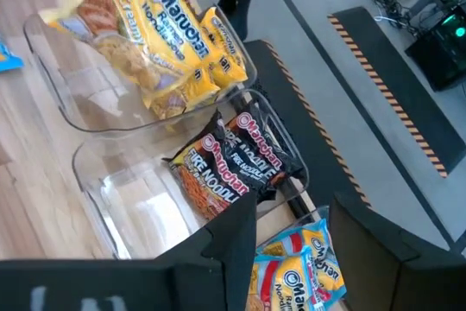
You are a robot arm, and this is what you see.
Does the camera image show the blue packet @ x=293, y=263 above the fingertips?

No.

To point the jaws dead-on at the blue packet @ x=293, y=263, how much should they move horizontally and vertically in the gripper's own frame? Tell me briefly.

Move the gripper 21 mm right and 193 mm down.

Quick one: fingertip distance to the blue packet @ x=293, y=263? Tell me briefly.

roughly 268 mm

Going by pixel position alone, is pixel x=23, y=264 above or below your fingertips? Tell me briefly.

In the image, pixel x=23, y=264 is below the fingertips.

